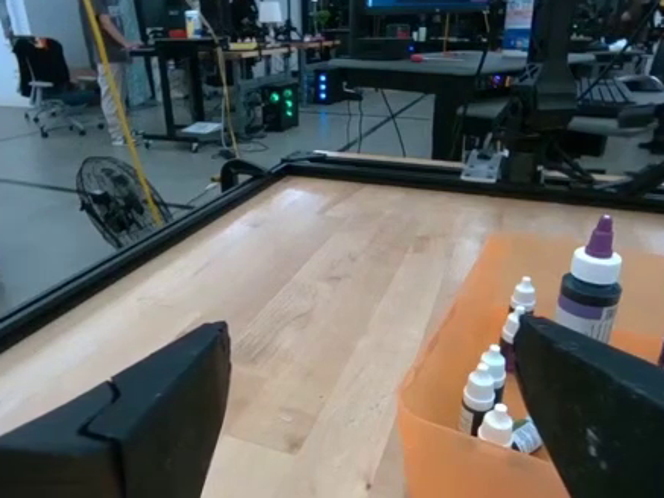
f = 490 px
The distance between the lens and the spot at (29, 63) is 431.6 cm.
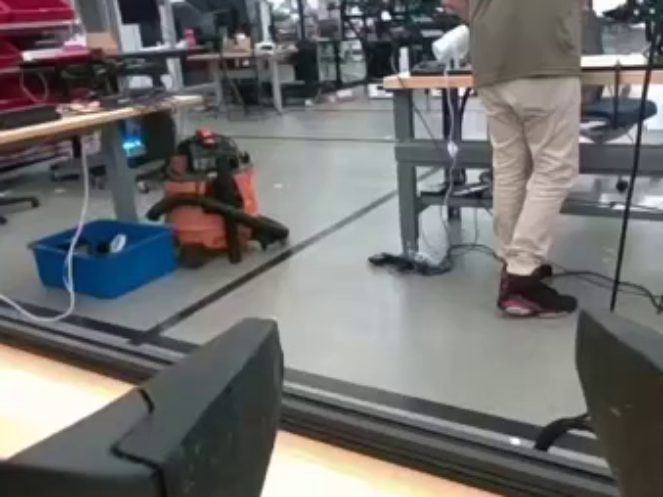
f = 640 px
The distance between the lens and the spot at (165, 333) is 228.8 cm.
